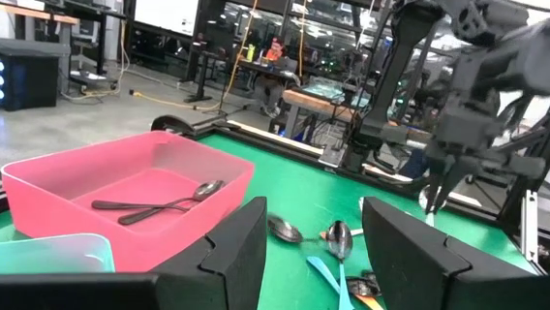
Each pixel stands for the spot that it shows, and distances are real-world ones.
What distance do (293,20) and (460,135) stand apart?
4646 mm

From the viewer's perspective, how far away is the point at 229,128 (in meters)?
0.832

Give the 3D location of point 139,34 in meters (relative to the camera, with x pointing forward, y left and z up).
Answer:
(4.897, 2.084, 1.864)

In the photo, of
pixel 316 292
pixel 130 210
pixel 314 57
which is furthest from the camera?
pixel 314 57

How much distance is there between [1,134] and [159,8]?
3268mm

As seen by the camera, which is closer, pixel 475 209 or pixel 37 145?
pixel 475 209

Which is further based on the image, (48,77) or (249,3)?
(249,3)

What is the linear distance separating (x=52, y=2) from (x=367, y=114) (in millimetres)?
3552

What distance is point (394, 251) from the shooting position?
0.260ft

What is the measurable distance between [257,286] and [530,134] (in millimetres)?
739

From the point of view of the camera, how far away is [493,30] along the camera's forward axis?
36.3cm

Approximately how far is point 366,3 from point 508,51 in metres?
4.712

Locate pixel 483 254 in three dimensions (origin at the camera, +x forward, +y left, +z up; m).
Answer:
(0.063, -0.044, -0.021)

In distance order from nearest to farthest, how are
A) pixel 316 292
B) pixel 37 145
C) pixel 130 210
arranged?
pixel 316 292 < pixel 130 210 < pixel 37 145

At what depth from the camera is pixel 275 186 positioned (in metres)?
0.597

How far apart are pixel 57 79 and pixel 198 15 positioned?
2.412m

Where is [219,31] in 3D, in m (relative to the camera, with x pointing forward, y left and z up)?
(3.727, 0.655, 1.460)

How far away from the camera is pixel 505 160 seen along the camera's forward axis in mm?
363

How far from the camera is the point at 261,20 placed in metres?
4.498

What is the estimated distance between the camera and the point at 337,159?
0.788m

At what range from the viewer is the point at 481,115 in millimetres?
349

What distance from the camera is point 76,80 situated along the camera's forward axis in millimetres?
3298

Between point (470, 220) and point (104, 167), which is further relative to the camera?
point (470, 220)
